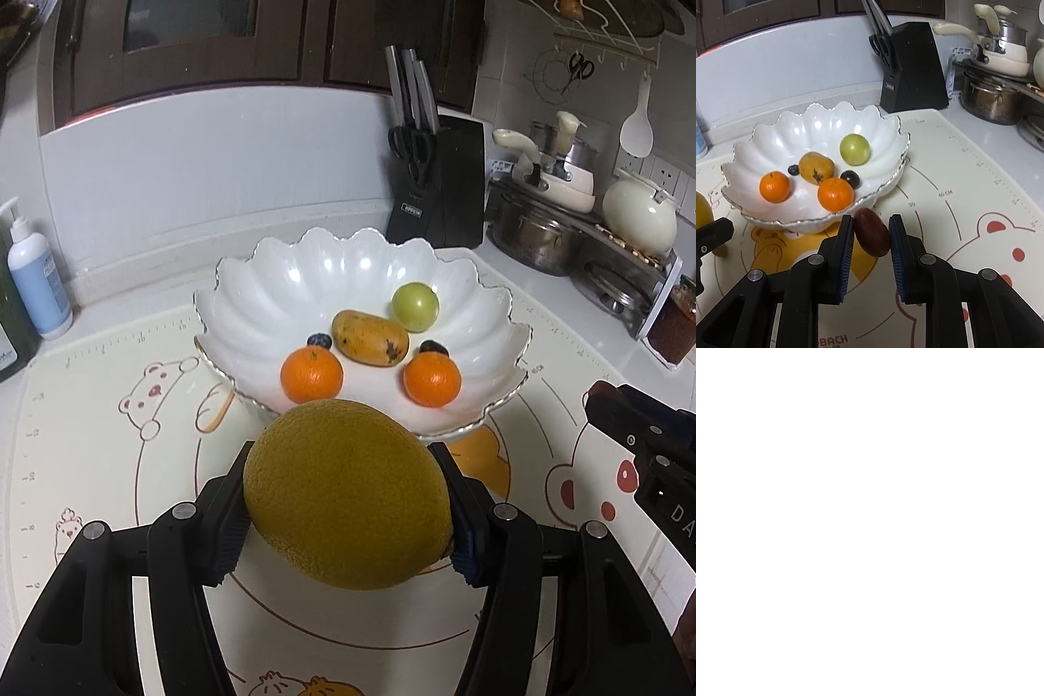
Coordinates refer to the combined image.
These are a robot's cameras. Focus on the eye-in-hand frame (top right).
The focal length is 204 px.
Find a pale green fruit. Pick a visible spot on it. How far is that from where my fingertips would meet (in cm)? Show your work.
Where the fingertips would meet: at (872, 223), depth ≈ 12.9 cm
Pale green fruit: at (854, 149), depth ≈ 30.8 cm
Forward = object depth − fingertip depth = 30.8 − 12.9 = 17.9 cm
Right of the fingertips ≈ -2.5 cm
Down from the fingertips ≈ -6.4 cm
Total distance = √(forward² + right² + down²) = √(17.9² + (-2.5)² + (-6.4)²) = 19.2 cm
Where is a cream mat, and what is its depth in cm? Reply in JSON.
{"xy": [983, 191], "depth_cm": 28.3}
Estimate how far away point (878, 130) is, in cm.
35.1
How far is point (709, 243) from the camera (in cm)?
9.8
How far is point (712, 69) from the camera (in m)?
0.35
